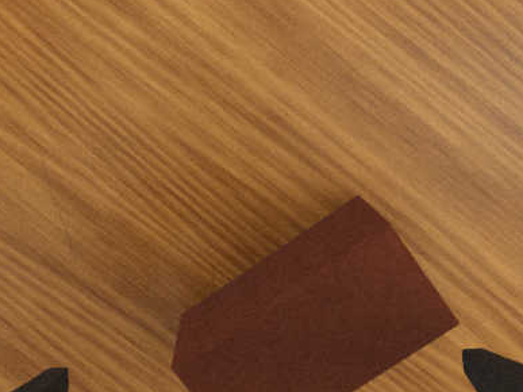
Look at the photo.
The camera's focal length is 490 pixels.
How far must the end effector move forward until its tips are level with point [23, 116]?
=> Close to 2.6 cm.
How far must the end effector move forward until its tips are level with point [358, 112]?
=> Close to 2.3 cm.
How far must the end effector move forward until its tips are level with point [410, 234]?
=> Close to 2.4 cm.
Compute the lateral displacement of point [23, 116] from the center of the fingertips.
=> Maybe 6.2 cm left.
